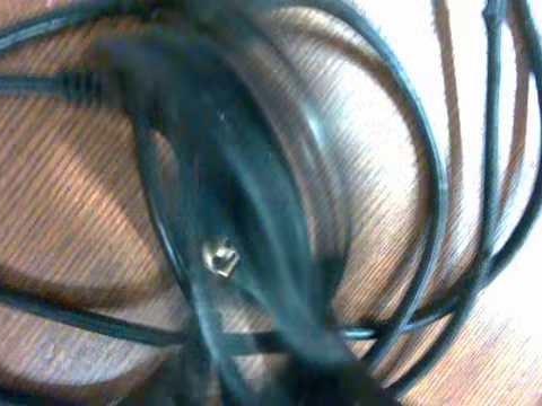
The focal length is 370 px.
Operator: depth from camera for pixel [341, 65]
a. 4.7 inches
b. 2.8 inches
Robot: a
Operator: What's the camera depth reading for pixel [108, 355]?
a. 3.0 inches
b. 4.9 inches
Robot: b
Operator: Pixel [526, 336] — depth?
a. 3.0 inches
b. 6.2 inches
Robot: b
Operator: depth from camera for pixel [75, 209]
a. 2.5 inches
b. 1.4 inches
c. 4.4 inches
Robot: c
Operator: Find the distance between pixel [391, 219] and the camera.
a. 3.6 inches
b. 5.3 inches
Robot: b
